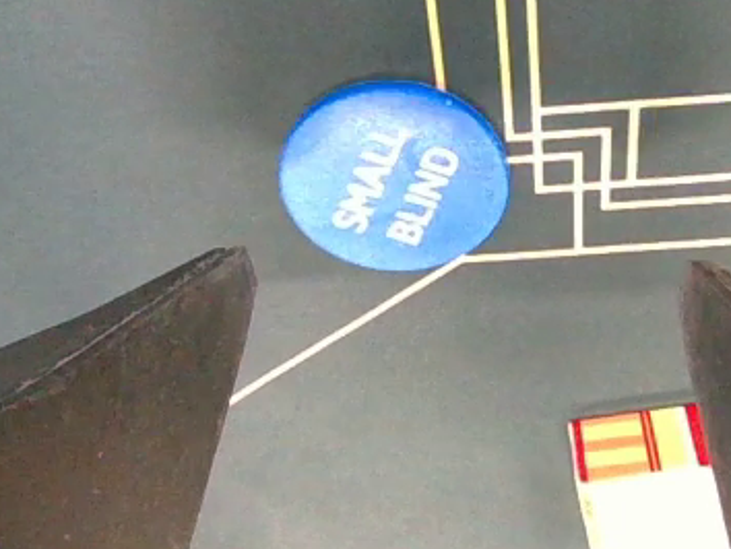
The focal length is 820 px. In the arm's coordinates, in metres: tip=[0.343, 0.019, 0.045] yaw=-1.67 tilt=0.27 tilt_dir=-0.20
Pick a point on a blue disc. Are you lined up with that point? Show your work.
Blue disc: at (393, 178)
Going straight down, the gripper lands at: (464, 180)
Gap right in the picture ≈ -0.014 m
Gap up in the picture ≈ 0.001 m
Picture right, in the arm's axes = (cos(yaw), sin(yaw)) = (cos(-1.67), sin(-1.67)) = (-0.099, -0.995)
Picture up, in the arm's axes = (-sin(yaw), cos(yaw)) = (0.995, -0.099)
Move = gap right × picture right + gap up × picture up = -0.014 × (-0.099, -0.995) + 0.001 × (0.995, -0.099) = (0.002, 0.014) m
Goal = tip + move = (0.343, 0.019) + (0.002, 0.014) = (0.345, 0.033) m
Length of the move = √(0.002² + 0.014²) = 0.014 m
Lined up (within 0.02 m)? 0.014 < 0.02, so yes
